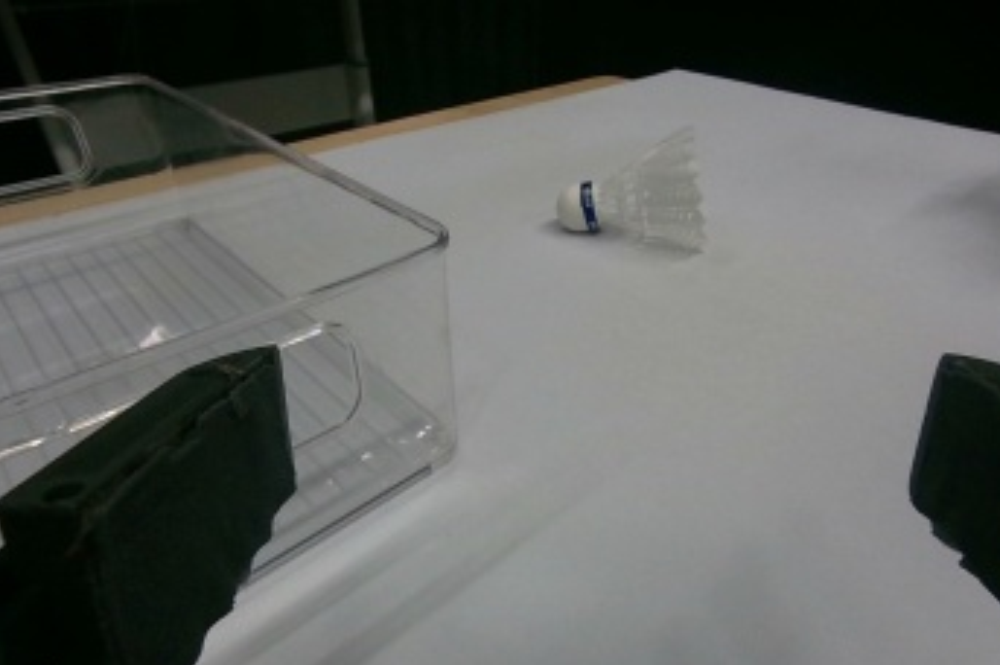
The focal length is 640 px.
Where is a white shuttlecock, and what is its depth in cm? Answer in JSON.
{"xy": [642, 202], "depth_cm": 34.4}
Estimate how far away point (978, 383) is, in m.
0.076
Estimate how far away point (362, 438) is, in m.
0.178
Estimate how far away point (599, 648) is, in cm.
15.9
